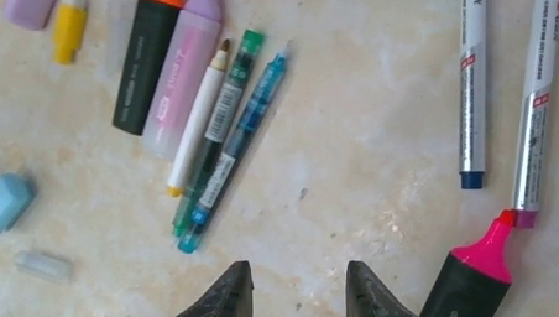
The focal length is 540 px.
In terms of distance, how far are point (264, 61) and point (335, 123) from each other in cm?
5.2

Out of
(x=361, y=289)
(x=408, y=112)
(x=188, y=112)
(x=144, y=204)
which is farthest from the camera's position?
(x=144, y=204)

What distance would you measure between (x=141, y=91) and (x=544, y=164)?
0.208 m

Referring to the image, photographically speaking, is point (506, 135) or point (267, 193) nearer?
point (506, 135)

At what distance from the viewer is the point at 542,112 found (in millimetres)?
210

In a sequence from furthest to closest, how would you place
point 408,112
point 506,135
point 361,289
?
point 408,112 > point 506,135 > point 361,289

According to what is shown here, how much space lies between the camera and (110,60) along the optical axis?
332 mm

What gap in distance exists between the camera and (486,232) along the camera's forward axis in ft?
0.732

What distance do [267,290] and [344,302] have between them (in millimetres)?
42

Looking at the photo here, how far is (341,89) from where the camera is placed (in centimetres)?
25.9

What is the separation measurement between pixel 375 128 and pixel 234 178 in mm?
81

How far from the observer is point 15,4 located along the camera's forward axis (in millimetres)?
343

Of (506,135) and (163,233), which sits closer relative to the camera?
(506,135)

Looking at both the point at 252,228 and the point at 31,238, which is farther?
the point at 31,238

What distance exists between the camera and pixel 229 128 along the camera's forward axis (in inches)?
11.24

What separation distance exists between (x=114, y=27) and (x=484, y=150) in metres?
0.227

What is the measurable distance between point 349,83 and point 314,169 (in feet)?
0.145

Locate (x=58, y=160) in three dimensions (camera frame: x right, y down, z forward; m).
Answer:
(-0.140, 0.002, 0.349)

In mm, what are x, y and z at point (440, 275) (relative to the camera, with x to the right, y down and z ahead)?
(69, 50, 221)

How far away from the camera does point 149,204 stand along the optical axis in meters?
0.313

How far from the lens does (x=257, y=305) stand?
0.902ft

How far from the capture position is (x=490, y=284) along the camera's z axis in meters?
0.207

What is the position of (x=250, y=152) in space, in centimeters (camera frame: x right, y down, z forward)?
(-1.5, -0.2, 28.2)
